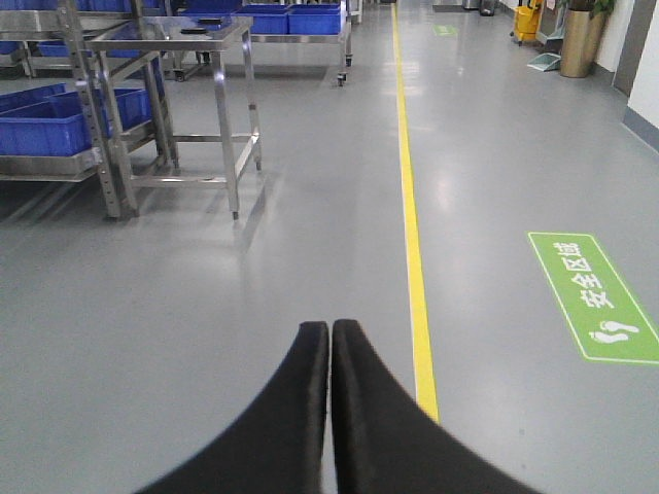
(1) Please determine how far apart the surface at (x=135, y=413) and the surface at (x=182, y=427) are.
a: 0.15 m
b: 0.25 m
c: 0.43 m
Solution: a: 0.15 m
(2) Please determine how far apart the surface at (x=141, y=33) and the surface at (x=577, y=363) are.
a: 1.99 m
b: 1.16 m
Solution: a: 1.99 m
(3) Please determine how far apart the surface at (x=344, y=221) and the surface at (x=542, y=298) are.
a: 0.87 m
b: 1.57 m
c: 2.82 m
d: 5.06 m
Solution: a: 0.87 m
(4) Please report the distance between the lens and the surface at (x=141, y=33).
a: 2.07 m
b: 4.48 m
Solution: a: 2.07 m
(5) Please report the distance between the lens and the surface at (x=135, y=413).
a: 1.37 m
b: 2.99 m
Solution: a: 1.37 m
